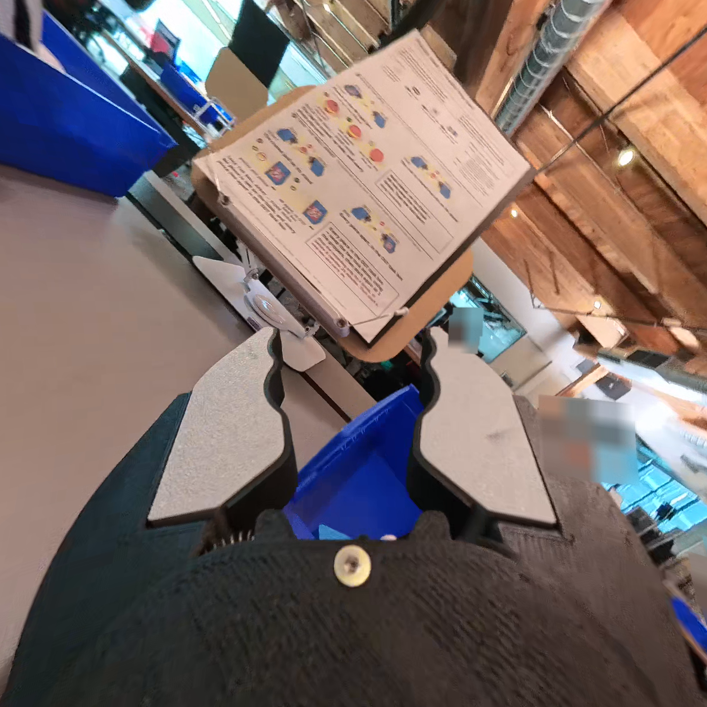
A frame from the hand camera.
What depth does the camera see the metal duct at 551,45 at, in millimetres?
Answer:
I'd say 2010 mm.
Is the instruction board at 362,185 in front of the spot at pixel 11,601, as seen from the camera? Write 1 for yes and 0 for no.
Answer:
0
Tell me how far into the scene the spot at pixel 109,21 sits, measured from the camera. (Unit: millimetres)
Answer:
3549 mm or so.
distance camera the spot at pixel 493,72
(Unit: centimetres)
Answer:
About 290.4 cm.
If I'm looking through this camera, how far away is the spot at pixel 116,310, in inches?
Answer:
It's 10.1 in away.
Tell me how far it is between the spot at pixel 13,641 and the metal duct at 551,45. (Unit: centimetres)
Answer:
Best guess: 317.4 cm.
